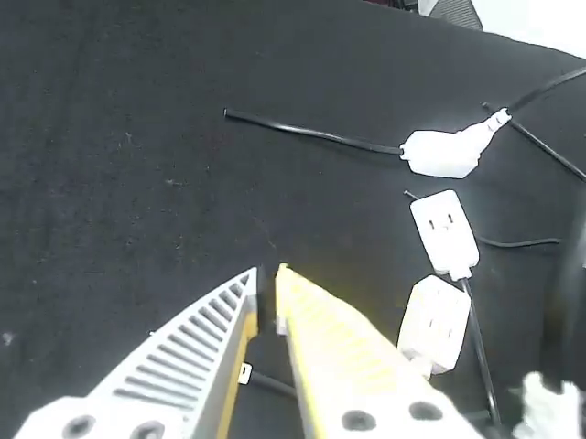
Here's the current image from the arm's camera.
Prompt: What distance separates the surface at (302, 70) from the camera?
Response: 13.3 in

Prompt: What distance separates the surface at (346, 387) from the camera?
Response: 3.1 in

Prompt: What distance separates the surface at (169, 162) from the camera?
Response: 10.4 in

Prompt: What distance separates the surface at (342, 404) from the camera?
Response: 3.0 in

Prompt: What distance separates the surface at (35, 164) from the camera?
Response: 9.5 in

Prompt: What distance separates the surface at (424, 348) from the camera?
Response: 8.8 in

